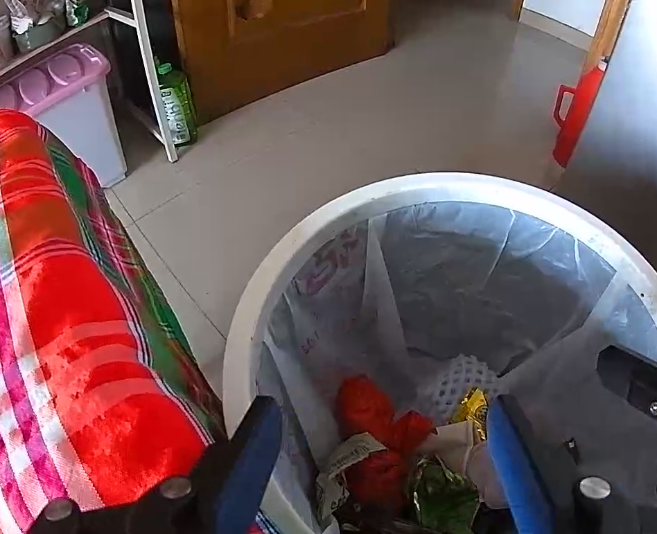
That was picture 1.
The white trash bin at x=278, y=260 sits 211 millimetres from the camera.
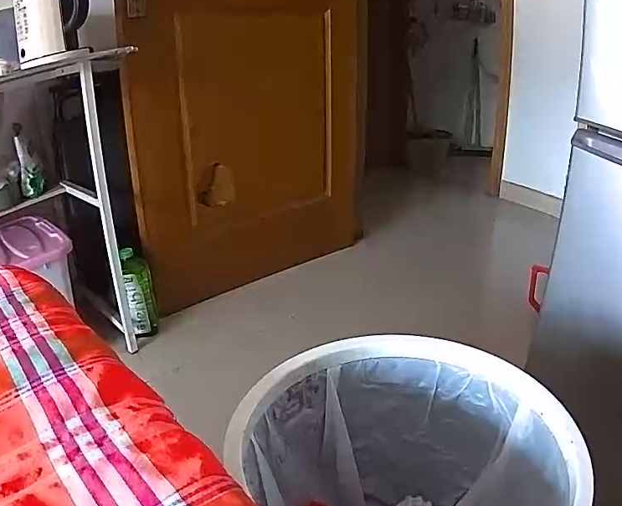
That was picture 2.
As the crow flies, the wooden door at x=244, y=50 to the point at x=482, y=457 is 1204 millimetres.
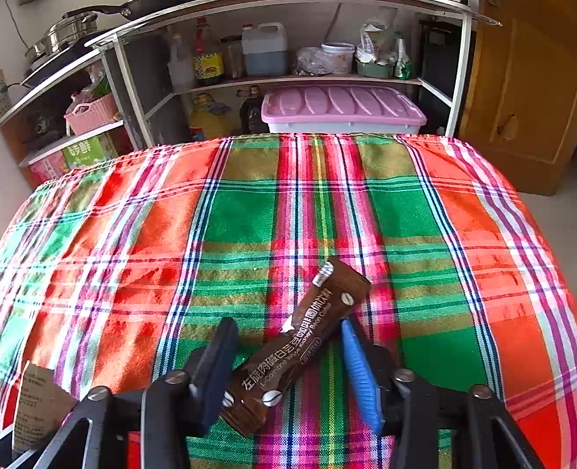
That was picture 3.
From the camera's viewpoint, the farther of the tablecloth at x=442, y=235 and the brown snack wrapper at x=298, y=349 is the tablecloth.
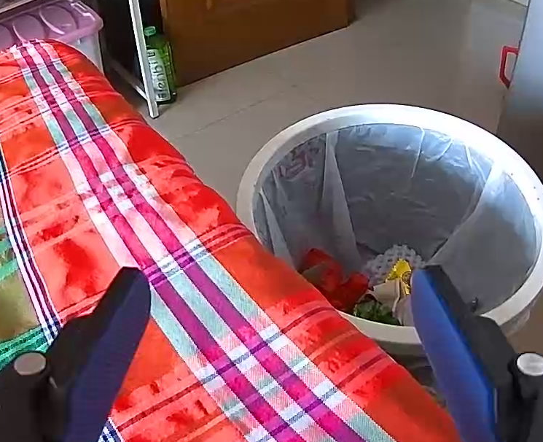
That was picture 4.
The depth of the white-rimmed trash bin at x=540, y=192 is 307 millimetres.
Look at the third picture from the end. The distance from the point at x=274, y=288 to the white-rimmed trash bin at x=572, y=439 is 1256 millimetres.
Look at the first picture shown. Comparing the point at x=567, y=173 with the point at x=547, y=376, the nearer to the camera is the point at x=547, y=376.
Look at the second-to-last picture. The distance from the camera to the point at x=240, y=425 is 87 millimetres.
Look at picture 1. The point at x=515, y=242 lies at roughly 258 millimetres from the camera.
